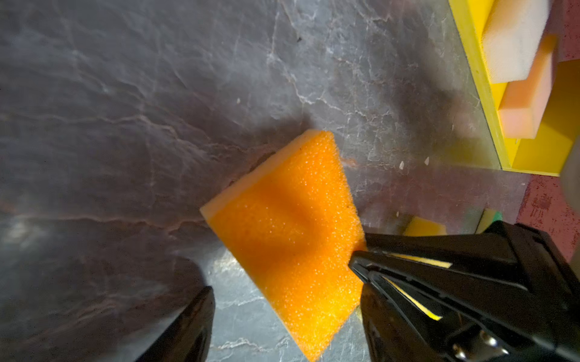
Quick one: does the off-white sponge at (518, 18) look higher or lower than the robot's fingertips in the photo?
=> higher
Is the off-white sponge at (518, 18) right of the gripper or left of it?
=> right
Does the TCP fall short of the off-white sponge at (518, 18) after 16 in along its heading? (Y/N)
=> N
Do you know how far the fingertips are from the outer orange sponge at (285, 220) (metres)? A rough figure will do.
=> 0.03 m
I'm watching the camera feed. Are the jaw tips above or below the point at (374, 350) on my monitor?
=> above
